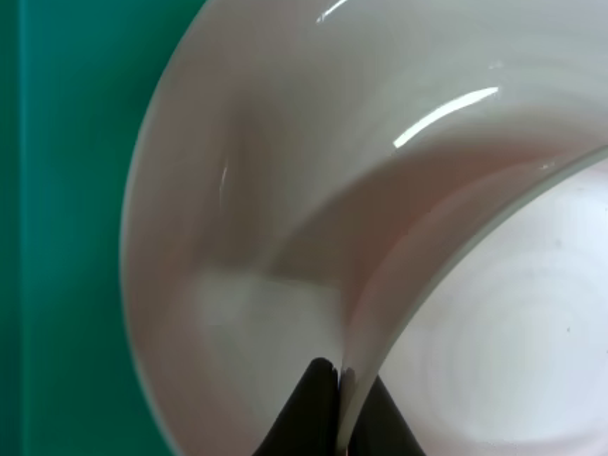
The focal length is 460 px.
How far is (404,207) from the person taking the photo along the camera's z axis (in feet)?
0.382

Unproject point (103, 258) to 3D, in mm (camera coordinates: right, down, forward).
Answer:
(-50, 8, 120)

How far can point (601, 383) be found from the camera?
0.124 m

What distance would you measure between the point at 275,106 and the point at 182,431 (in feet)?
0.295

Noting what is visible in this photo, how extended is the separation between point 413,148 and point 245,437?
0.289ft

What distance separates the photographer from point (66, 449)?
13.3 centimetres

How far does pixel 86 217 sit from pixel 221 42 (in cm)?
5.5

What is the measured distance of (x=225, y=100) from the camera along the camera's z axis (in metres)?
0.108

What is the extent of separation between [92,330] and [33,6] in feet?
0.260

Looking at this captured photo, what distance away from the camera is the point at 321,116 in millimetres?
109

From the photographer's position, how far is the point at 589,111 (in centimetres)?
10.7

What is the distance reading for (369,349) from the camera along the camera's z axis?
0.372 feet

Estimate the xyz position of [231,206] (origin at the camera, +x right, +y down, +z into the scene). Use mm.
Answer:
(-17, -5, 114)

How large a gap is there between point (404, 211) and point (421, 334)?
0.107ft

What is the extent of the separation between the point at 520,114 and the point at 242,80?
0.068 meters

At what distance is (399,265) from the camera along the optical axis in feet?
0.385

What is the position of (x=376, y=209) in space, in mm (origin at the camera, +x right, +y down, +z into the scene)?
(19, -5, 116)

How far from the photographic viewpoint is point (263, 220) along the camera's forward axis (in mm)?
116
